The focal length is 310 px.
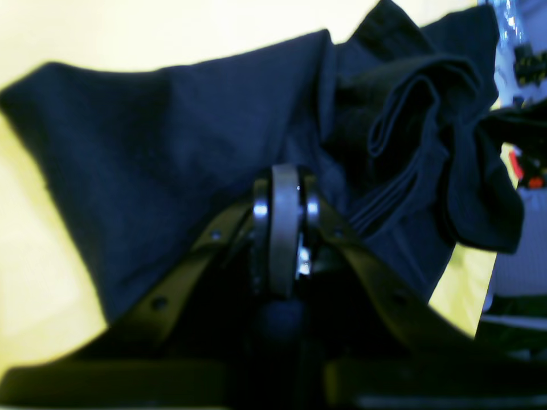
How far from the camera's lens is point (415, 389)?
0.039 meters

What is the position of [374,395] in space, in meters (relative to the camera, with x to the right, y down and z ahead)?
(0.013, 0.024, 0.039)

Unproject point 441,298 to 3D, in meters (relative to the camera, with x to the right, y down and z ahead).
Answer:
(0.140, 0.078, 0.253)

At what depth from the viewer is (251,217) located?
9.9cm

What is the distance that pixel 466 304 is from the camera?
29.0 centimetres

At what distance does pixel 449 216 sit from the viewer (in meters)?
0.230

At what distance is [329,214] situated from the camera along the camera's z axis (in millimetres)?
96

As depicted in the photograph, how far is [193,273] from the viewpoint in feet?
0.243

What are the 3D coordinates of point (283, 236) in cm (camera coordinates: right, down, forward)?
(0.3, 1.0, 9.7)

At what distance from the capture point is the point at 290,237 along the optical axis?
9.8cm

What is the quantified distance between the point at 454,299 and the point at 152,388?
0.988ft

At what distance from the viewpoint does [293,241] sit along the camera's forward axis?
0.098 m

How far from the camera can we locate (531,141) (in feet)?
0.982
